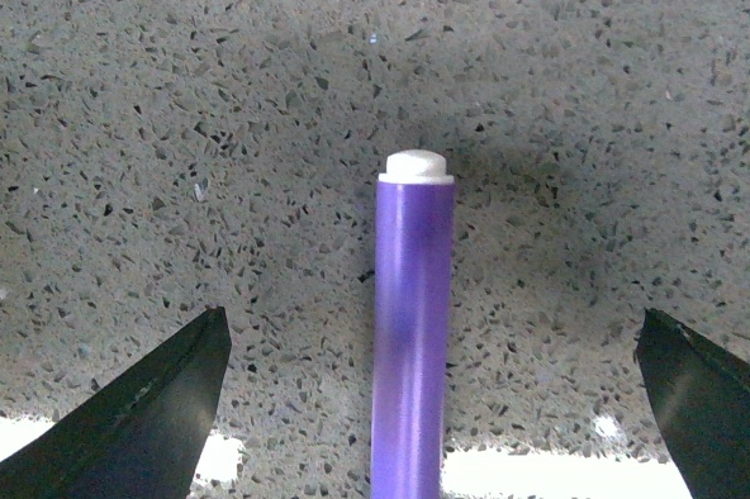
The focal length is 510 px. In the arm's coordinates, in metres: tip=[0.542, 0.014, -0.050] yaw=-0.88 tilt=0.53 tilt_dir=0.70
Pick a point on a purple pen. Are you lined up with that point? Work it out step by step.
Purple pen: at (414, 186)
Spot straight below the gripper: (426, 328)
Error right in the image ≈ -0.003 m
Error up in the image ≈ 0.027 m
Image right, in the arm's axes = (cos(yaw), sin(yaw)) = (cos(-0.88), sin(-0.88)) = (0.637, -0.771)
Image up, in the arm's axes = (-sin(yaw), cos(yaw)) = (0.771, 0.637)
Move = error right * image right + error up * image up = -0.003 * (0.637, -0.771) + 0.027 * (0.771, 0.637) = (0.019, 0.020) m
Target = tip + move = (0.542, 0.014) + (0.019, 0.020) = (0.561, 0.034) m
Length of the move = sqrt(0.019^2 + 0.020^2) = 0.028 m
Lined up (within 0.02 m)? 0.028 >= 0.02, so no
